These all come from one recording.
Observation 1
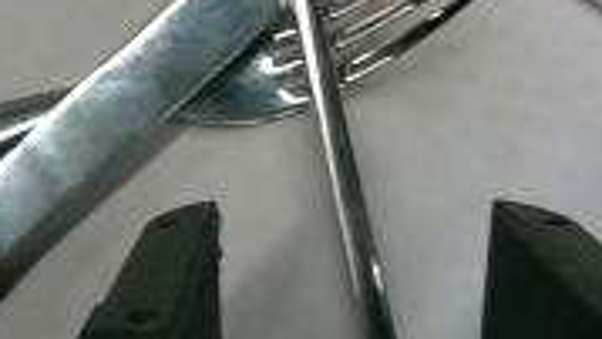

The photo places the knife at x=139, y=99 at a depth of 13.0cm.
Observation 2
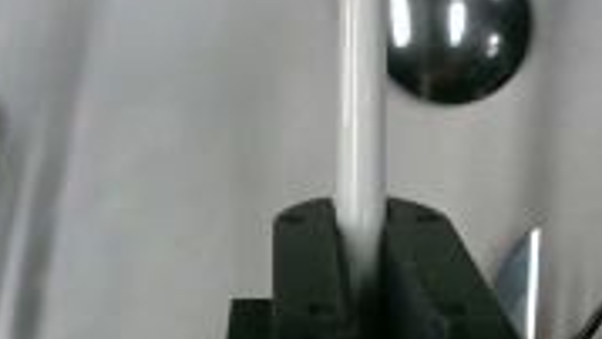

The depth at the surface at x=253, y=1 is 18.5cm.
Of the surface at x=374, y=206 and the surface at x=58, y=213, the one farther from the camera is the surface at x=58, y=213.
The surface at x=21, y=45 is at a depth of 20.3cm.
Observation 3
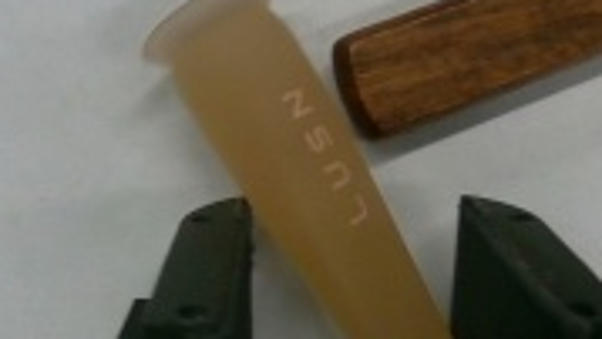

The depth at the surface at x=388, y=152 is 11.3cm.
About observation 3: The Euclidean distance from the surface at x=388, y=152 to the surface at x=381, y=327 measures 3.2cm.
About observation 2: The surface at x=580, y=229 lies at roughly 15.0cm from the camera.
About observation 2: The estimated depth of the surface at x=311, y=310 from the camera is 7.8cm.
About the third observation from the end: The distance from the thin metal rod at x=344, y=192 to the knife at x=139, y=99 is 4.0cm.
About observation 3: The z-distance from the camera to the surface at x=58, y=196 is 11.0cm.
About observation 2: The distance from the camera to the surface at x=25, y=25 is 20.4cm.
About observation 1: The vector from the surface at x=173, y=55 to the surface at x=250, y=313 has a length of 4.8cm.
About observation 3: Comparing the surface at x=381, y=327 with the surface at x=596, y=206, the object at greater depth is the surface at x=596, y=206.
